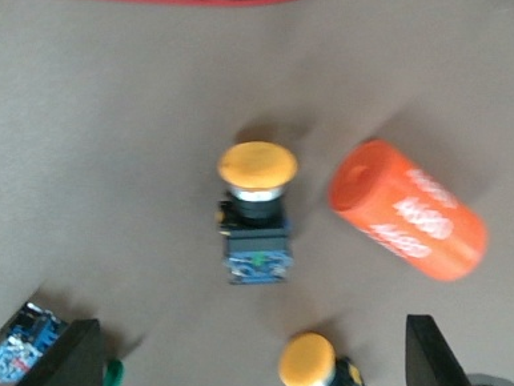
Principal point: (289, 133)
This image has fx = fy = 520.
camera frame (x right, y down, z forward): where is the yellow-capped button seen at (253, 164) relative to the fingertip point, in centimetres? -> (-0.8, -4.7, 9.8)
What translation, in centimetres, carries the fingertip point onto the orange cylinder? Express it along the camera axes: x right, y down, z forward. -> (5.6, -3.4, 9.0)
